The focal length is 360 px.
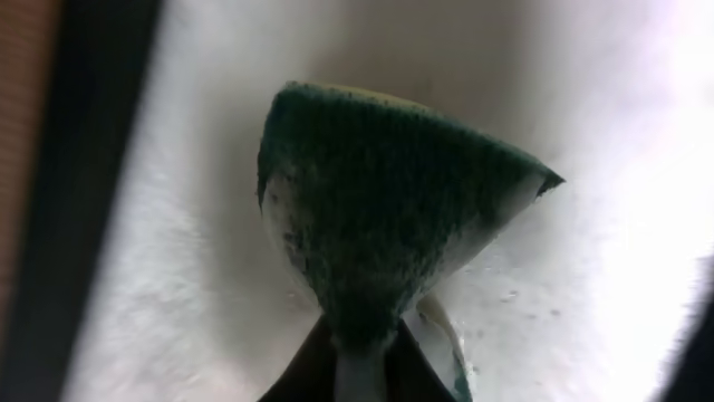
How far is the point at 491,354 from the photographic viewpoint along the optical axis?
0.389ft

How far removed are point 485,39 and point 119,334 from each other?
0.14m

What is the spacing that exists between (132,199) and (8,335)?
5.9cm

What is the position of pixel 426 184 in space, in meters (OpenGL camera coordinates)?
(0.014, 0.003, -0.075)

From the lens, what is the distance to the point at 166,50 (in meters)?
0.10

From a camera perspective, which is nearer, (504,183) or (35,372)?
(504,183)

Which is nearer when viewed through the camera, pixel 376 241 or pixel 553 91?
pixel 376 241

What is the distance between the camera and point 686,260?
11.8cm

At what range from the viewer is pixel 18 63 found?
99mm

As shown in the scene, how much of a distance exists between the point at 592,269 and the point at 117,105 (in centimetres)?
15.1

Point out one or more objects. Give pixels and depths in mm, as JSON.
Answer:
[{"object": "green sponge", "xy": [379, 223], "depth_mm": 74}]

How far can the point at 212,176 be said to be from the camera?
103 mm

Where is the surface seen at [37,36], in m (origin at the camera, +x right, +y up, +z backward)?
(-0.088, 0.045, -0.098)

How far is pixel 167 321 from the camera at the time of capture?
10.9 centimetres

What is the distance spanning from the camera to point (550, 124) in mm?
107

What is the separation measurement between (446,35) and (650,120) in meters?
0.07

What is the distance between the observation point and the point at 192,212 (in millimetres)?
104

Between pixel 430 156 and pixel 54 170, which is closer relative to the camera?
pixel 430 156
